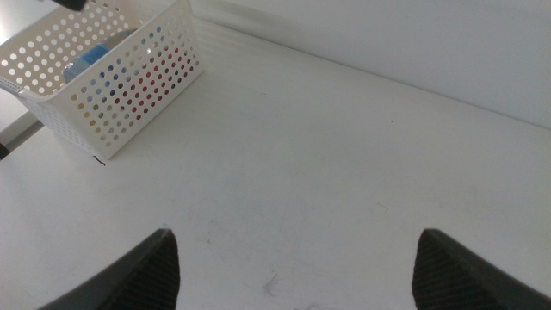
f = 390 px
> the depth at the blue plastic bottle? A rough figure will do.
approx. 53 cm
